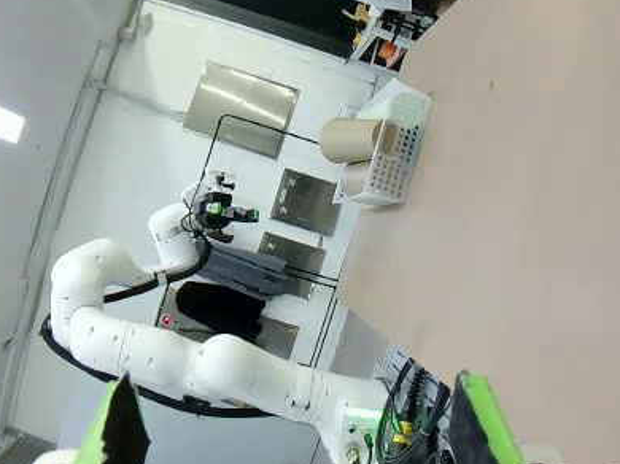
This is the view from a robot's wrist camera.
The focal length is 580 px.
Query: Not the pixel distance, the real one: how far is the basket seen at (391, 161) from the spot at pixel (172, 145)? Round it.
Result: 3.48m.
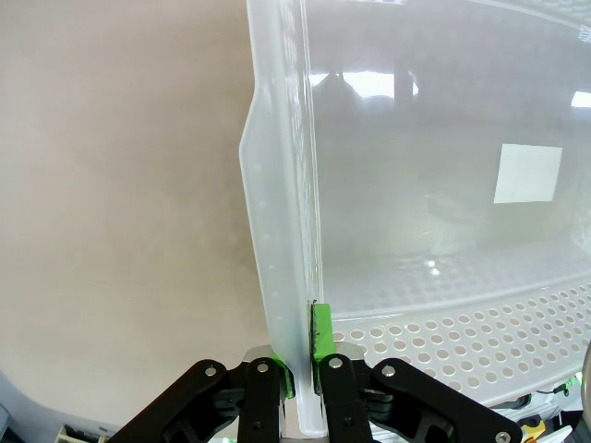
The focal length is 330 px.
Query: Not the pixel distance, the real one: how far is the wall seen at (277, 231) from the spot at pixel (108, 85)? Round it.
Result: 0.13m.
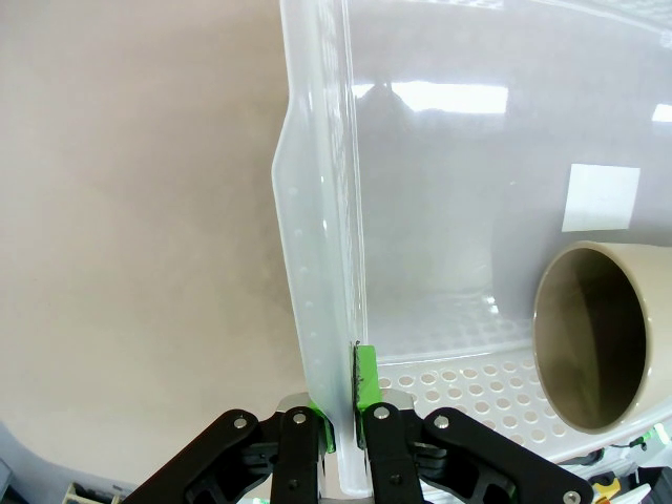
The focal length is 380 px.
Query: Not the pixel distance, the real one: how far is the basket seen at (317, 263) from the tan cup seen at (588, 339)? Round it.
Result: 0.18m.
